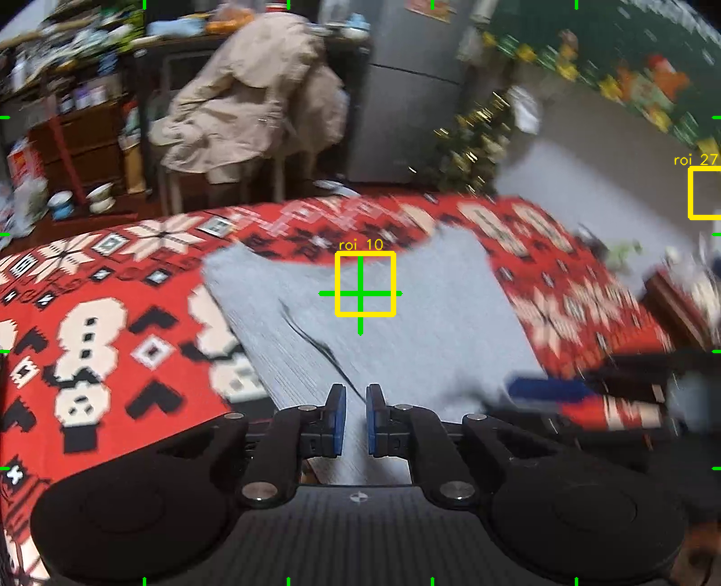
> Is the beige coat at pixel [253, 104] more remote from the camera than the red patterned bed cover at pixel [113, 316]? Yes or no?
Yes.
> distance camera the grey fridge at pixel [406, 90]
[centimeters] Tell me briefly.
Depth: 125.3 centimetres.
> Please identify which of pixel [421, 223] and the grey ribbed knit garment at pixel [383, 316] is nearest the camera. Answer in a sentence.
The grey ribbed knit garment at pixel [383, 316] is closer.
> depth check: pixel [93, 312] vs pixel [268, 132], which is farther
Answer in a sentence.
The more distant is pixel [268, 132].
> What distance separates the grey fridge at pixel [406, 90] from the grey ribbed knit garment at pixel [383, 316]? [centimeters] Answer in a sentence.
It comes to 143.1 centimetres.
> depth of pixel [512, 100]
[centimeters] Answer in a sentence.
I'd estimate 103.9 centimetres.
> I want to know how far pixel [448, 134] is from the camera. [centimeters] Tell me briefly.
Looks like 133.0 centimetres.
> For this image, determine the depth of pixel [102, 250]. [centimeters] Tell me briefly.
27.5 centimetres, roughly.
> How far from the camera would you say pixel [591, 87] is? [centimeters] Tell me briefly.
Close to 67.3 centimetres.
